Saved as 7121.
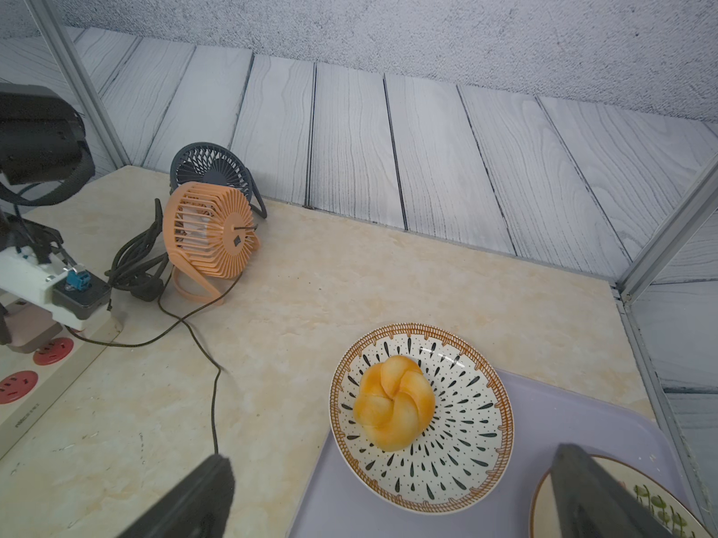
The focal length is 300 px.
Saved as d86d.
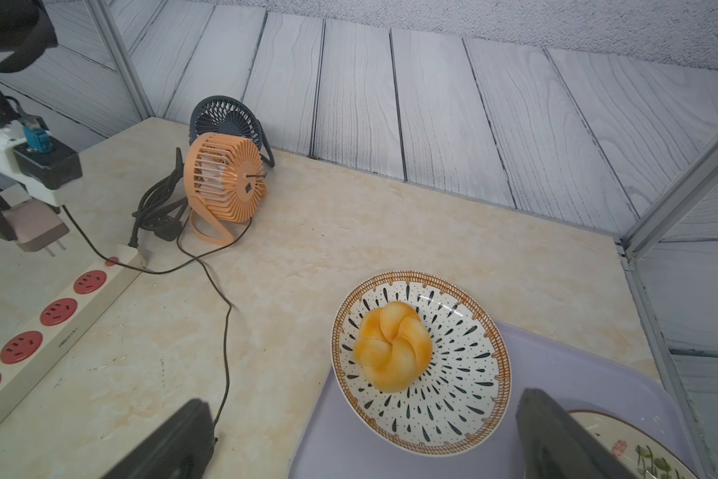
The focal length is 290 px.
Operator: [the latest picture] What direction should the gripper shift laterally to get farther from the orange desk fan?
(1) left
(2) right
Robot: 2
